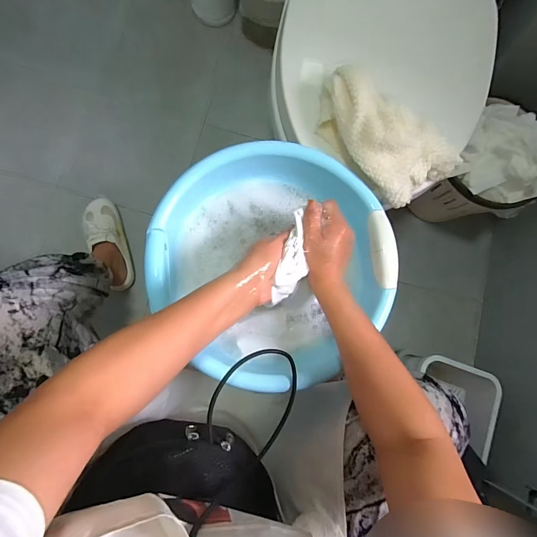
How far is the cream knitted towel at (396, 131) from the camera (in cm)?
47.9
